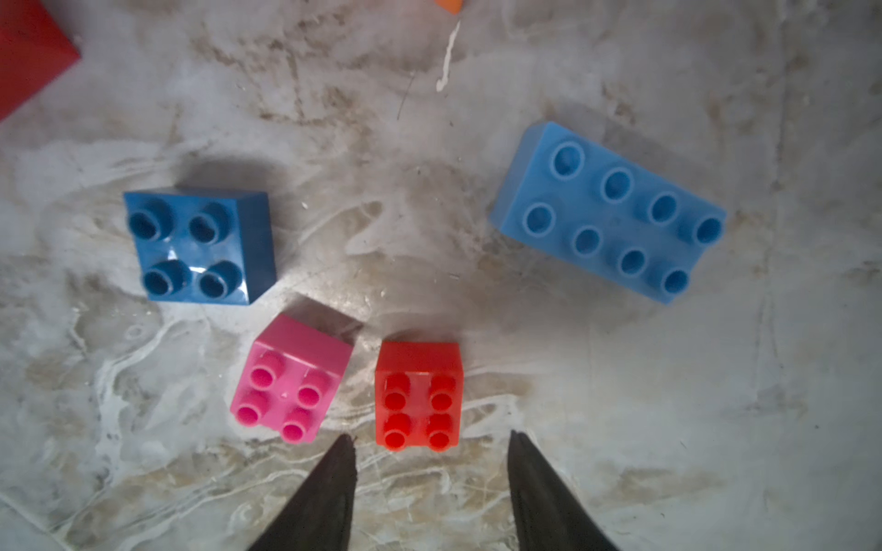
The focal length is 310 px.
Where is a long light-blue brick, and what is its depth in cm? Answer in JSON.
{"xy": [608, 211], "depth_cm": 9.4}
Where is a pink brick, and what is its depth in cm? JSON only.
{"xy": [291, 377], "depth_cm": 10.8}
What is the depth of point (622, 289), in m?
0.122
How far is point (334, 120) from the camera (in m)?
0.101
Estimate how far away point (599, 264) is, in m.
0.099
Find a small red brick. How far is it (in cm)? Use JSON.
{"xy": [419, 396], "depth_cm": 11.2}
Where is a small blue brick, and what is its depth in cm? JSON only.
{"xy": [198, 245], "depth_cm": 9.3}
